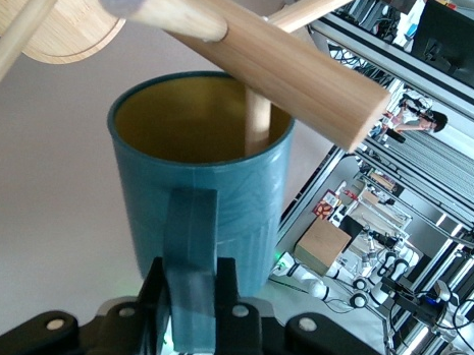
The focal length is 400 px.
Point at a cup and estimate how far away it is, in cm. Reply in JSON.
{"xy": [203, 201], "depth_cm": 13.9}
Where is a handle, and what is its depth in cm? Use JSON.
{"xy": [2, 57], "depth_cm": 17.3}
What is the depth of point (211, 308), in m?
0.137
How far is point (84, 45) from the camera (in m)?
0.387
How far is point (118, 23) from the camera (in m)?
0.404
